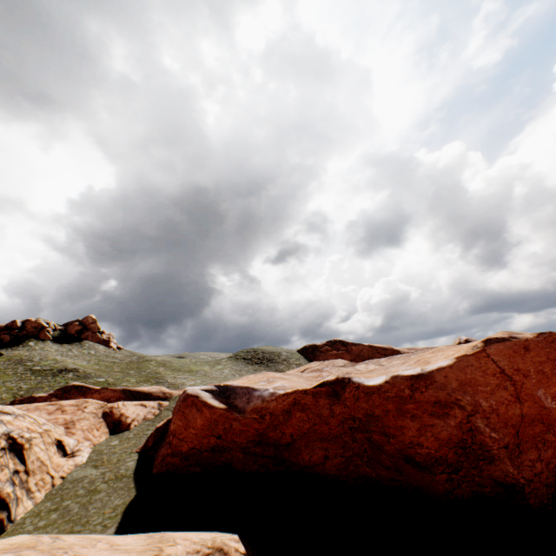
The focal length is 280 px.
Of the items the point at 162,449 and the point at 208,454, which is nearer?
the point at 208,454

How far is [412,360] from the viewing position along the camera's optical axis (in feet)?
68.7

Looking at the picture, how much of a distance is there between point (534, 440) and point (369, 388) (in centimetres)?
873

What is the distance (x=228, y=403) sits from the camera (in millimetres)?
18922

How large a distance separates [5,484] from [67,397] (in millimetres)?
19911

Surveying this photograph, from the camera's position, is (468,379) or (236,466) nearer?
(468,379)

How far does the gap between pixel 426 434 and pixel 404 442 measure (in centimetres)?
126

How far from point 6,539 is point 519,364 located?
81.1 ft

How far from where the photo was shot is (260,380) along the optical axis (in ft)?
68.2

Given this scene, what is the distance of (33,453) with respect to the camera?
17.8 m

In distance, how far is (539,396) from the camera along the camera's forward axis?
14.9 m

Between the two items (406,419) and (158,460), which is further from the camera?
(158,460)

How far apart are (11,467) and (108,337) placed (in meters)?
61.0

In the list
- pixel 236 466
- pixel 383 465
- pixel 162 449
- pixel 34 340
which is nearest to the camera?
pixel 383 465

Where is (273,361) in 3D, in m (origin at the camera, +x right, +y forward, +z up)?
(-1.00, 58.28, -17.58)

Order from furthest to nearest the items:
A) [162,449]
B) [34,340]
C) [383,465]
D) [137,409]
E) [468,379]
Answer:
1. [34,340]
2. [137,409]
3. [162,449]
4. [383,465]
5. [468,379]

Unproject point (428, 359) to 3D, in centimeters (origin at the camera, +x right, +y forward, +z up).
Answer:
(1004, 1852, -541)

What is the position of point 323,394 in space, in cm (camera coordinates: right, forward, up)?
(276, 1683, -707)

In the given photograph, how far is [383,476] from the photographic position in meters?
16.5

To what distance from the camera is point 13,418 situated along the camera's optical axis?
1828 centimetres

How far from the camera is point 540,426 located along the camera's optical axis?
14.7 meters

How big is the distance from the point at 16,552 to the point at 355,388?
15.3 meters

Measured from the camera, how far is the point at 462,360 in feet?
49.9
